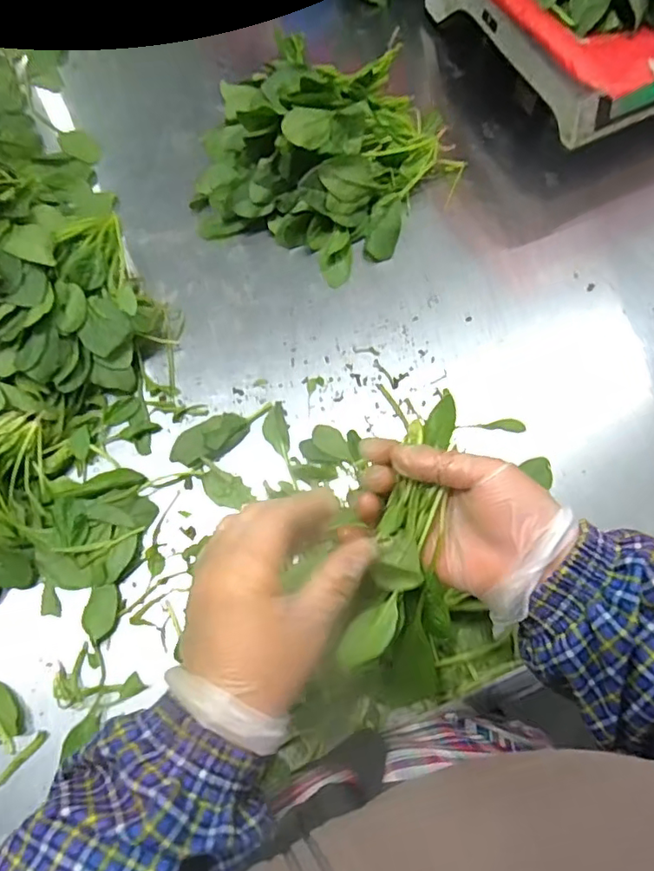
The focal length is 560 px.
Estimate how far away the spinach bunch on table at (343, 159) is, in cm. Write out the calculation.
Opposite edges: (203, 171), (463, 169)
Real span ≈ 27.7 cm
Span in the image = √((463 - 203)² + (171 - 169)²) = 260 px
Depth = focal length · real span / span in the image = 560 · 27.7 / 260 = 59.7 cm
